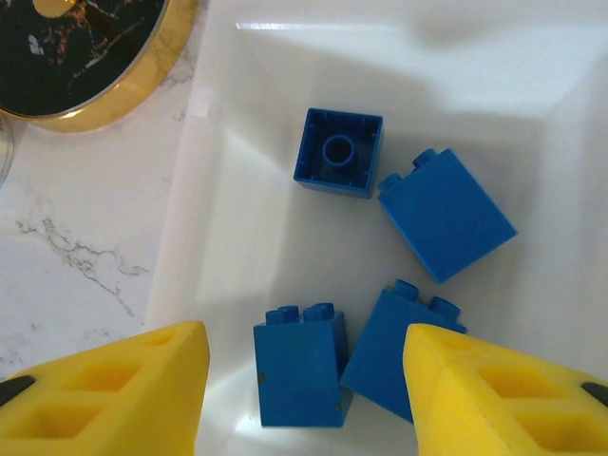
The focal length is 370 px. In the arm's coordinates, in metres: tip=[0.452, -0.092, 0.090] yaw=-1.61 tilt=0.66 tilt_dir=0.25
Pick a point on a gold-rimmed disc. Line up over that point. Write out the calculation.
Gold-rimmed disc: at (85, 56)
Spot straight below the gripper: (335, 316)
Offset right in the picture ≈ -0.137 m
Offset up in the picture ≈ 0.132 m
Picture right, in the arm's axes = (cos(yaw), sin(yaw)) = (cos(-1.61), sin(-1.61)) = (-0.039, -0.999)
Picture up, in the arm's axes = (-sin(yaw), cos(yaw)) = (0.999, -0.039)
Move = offset right × picture right + offset up × picture up = -0.137 × (-0.039, -0.999) + 0.132 × (0.999, -0.039) = (0.137, 0.132) m
Goal = tip + move = (0.452, -0.092) + (0.137, 0.132) = (0.589, 0.040) m
Length of the move = √(0.137² + 0.132²) = 0.190 m
Lined up already (within 0.02 m)? 0.190 ≥ 0.02, so no
